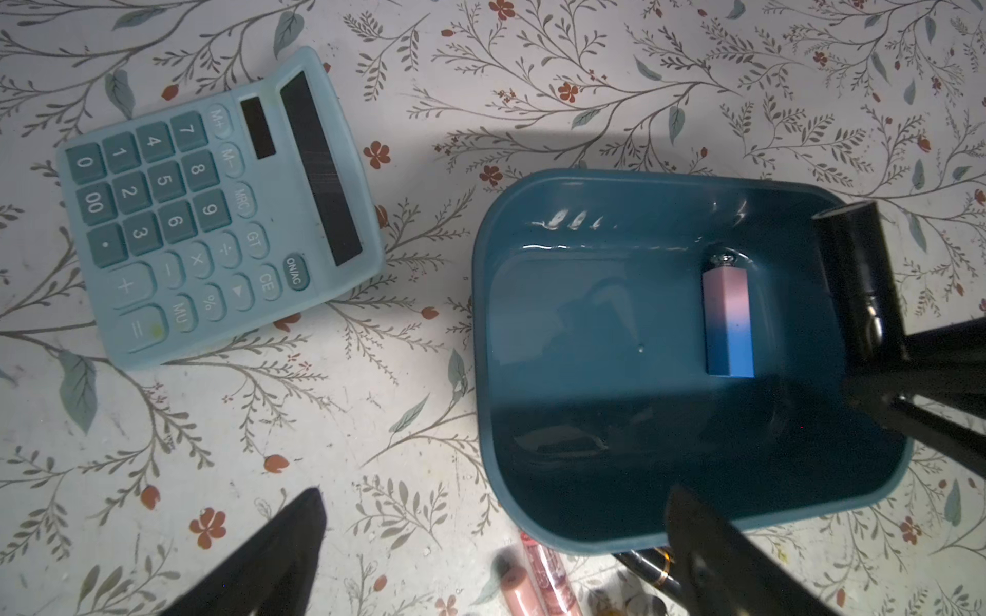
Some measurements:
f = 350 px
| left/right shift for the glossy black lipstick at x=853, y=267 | 14.7 cm to the right |
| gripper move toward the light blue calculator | 14.2 cm to the left; 5.2 cm up; 11.7 cm forward |
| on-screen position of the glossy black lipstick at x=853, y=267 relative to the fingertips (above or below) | above |
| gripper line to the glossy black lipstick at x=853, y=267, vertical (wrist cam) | 3.8 cm up |
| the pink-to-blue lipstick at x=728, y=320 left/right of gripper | right |
